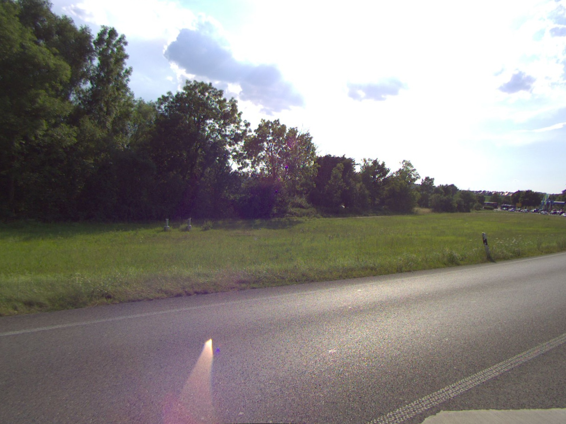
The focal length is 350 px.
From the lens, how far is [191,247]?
15705 millimetres

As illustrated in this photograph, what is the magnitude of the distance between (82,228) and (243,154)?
3331cm

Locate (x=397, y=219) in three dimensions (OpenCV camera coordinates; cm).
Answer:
(1689, 101, 5245)

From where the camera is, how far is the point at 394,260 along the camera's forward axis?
34.9 ft

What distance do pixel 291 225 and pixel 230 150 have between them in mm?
16440

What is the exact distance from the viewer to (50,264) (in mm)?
10847

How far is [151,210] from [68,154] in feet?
27.6

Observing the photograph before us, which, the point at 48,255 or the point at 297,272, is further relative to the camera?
the point at 48,255

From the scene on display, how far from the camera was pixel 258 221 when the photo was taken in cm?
3673

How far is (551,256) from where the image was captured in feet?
45.6

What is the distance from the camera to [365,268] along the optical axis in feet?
31.8

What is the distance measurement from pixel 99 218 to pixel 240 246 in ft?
64.8

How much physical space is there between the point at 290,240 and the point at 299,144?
99.5 ft

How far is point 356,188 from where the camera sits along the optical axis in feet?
235

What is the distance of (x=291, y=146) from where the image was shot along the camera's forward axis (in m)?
51.8

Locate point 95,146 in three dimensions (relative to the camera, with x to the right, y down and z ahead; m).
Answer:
(-16.22, -5.45, 29.35)

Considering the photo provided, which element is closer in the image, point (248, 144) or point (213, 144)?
point (213, 144)

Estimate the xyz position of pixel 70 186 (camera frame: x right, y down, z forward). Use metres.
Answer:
(-18.19, -2.15, 28.83)

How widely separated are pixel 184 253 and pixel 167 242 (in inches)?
185

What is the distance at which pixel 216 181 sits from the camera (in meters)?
41.4

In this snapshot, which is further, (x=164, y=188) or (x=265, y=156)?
(x=265, y=156)

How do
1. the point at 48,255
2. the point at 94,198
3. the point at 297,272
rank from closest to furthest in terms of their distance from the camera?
the point at 297,272
the point at 48,255
the point at 94,198

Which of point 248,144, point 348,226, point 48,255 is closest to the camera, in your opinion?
point 48,255
